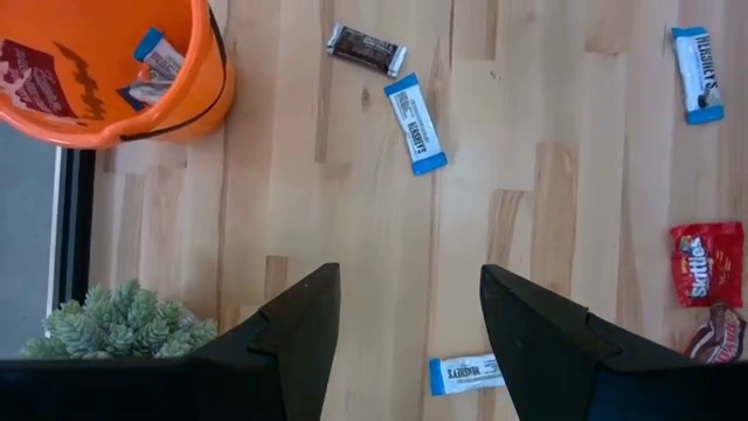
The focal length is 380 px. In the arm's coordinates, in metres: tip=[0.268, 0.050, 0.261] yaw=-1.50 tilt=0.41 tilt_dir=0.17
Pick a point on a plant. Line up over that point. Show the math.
Plant: pixel (117, 317)
Where the gripper would land: (400, 248)
Error right in the picture ≈ -0.223 m
Error up in the picture ≈ -0.050 m
Picture right, in the arm's axes = (cos(yaw), sin(yaw)) = (cos(-1.50), sin(-1.50)) = (0.071, -0.997)
Picture up, in the arm's axes = (-sin(yaw), cos(yaw)) = (0.997, 0.071)
Move = error right × picture right + error up × picture up = -0.223 × (0.071, -0.997) + (-0.050) × (0.997, 0.071) = (-0.066, 0.219) m
Goal = tip + move = (0.268, 0.050) + (-0.066, 0.219) = (0.202, 0.269) m
Distance to move = √((-0.066)² + 0.219²) = 0.229 m
Lined up before moving (within 0.02 m)? 0.229 ≥ 0.02, so no
